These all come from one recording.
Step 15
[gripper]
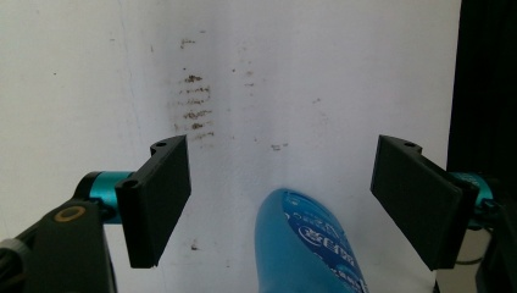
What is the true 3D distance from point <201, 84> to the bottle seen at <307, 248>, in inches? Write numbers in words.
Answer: Seven inches
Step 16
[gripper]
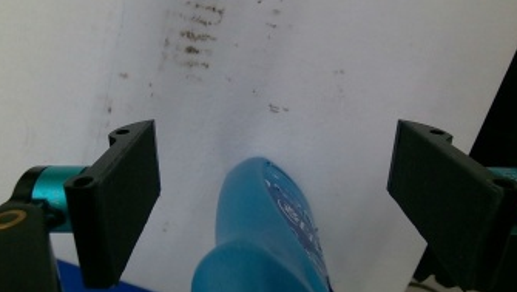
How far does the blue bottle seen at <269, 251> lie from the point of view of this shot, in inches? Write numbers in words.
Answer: Six inches
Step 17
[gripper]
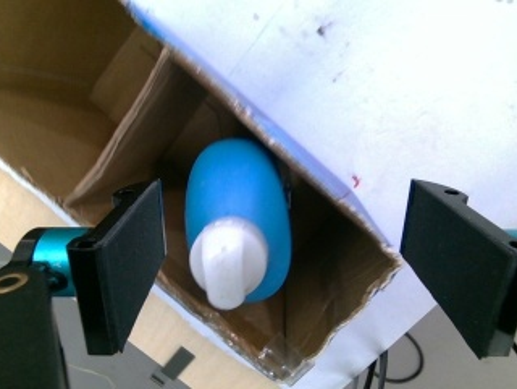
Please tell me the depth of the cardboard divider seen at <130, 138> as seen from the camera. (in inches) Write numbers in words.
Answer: Seven inches
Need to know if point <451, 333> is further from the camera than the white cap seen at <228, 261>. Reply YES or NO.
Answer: YES
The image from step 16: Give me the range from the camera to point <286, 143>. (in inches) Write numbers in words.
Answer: Eleven inches
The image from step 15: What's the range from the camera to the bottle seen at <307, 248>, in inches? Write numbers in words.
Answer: Seven inches
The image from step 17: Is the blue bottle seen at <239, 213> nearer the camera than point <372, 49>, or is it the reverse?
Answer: The blue bottle seen at <239, 213>
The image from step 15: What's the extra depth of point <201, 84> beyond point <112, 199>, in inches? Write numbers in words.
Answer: Seven inches
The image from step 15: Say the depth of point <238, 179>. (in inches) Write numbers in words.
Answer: Eleven inches
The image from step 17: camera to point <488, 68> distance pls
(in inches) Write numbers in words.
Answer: Twelve inches
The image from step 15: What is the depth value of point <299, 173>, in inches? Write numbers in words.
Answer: Ten inches
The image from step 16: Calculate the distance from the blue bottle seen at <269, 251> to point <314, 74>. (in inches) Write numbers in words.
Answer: Six inches
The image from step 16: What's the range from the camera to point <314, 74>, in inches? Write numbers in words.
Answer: Eleven inches
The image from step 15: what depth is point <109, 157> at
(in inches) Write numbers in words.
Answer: Eleven inches
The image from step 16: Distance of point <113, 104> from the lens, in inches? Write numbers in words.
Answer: Eleven inches
